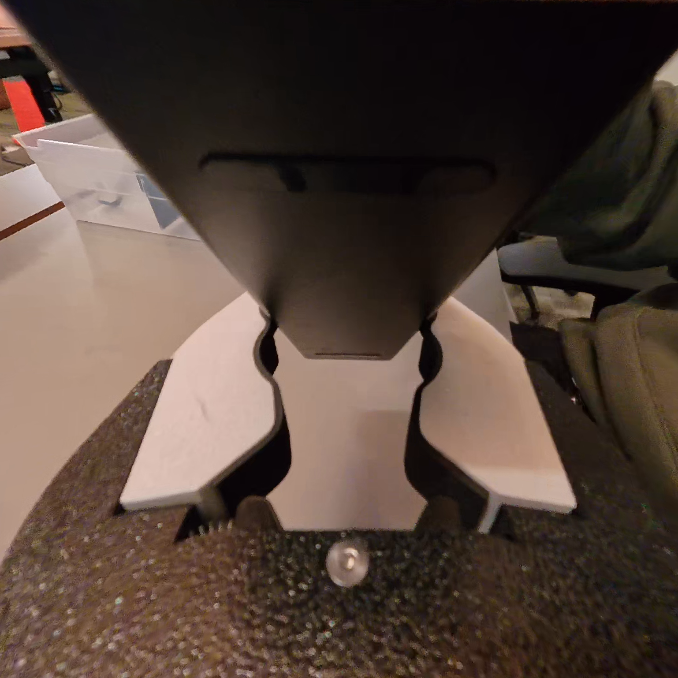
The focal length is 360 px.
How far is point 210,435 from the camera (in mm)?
73

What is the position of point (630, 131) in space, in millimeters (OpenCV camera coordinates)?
(235, -168, 268)

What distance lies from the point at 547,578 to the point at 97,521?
68 millimetres

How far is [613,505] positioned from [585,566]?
13mm

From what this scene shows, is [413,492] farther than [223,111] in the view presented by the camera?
Yes

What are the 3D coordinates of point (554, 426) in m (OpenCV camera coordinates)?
(0.045, 0.018, 0.073)

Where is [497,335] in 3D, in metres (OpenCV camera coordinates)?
(0.045, -0.001, 0.098)

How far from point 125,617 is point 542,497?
0.207ft

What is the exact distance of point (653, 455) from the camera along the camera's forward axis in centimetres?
20.6

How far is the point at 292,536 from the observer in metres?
0.055

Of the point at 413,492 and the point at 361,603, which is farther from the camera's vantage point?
the point at 413,492

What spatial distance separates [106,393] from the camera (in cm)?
27.5

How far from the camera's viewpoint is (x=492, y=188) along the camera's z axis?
47mm

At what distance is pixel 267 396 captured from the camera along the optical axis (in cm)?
8.1

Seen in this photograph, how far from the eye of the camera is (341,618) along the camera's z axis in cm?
4.6

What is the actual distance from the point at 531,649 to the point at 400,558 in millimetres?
17

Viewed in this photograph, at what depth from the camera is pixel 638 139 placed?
0.890ft

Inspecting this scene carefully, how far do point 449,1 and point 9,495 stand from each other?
1.006 feet

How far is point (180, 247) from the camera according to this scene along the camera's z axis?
16.61 inches

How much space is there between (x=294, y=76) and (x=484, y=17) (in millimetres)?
18
